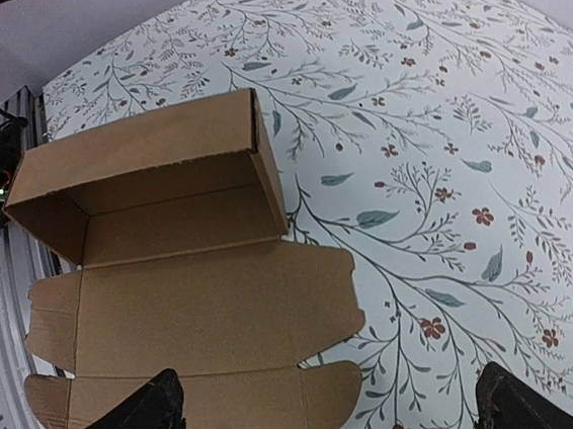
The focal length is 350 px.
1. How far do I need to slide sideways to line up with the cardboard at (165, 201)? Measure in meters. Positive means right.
-0.131
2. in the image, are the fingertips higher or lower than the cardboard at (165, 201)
lower
